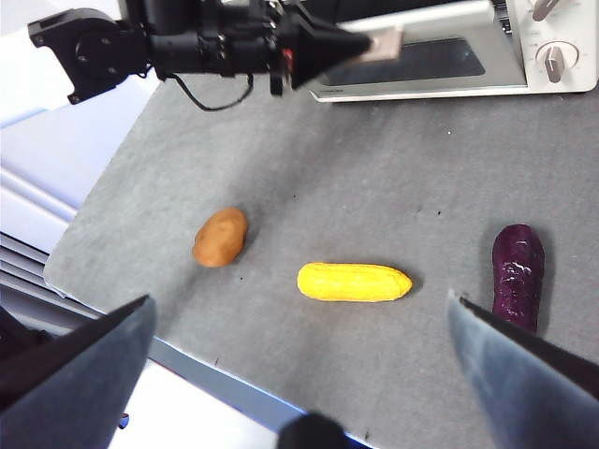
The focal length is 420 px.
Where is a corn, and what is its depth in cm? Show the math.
Location: (321, 281)
Opposite edges: (297, 281), (412, 284)
Apparent span = sqrt((412 - 297)^2 + (284 - 281)^2) = 115 px
Actual span ≈ 13.1 cm
Distance = focal length * actual span / apparent span = 420 * 13.1 / 115 = 47.8 cm
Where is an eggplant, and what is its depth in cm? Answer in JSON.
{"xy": [518, 254], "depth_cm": 38.1}
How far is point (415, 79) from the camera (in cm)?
52.0
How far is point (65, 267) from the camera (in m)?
0.821
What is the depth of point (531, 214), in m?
0.431
